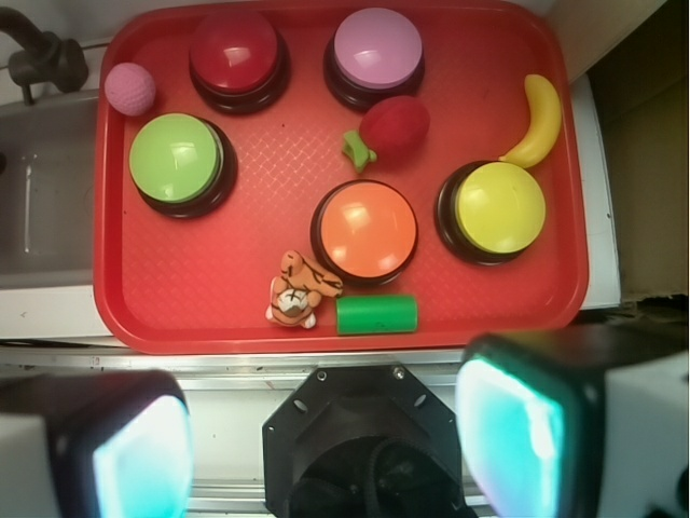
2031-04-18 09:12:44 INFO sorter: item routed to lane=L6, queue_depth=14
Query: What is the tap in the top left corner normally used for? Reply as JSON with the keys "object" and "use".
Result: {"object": "tap", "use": "running water into a sink"}
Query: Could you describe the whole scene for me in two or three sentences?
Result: A red tray sits on a white surface beside a sink, holding red, pink, green, orange and yellow push buttons with dark bases. Among them are a pink ball, a yellow banana shape, a red rounded item with a green end, a small tiger figure and a green cylinder. Blurry gripper fingers with glowing bluish-green areas reach in from the bottom.
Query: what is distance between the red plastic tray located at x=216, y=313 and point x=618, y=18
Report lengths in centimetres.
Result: 40 centimetres
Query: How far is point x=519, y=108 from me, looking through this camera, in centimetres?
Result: 31 centimetres
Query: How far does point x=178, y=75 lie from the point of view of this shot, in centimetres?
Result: 31 centimetres
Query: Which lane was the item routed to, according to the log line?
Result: The item was routed to lane L6.
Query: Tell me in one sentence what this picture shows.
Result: A red tray holding five colourful round buttons and several small toy-like items is seen from above, with a gripper at the bottom of the view.
